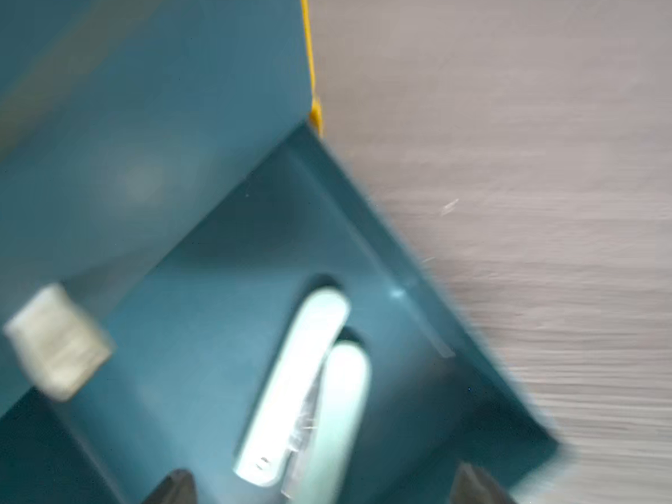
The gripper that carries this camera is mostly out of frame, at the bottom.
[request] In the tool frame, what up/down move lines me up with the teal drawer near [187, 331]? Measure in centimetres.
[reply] Move the gripper 2.8 centimetres down.
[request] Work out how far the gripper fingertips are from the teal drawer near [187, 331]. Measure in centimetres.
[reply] Looks like 13.0 centimetres.
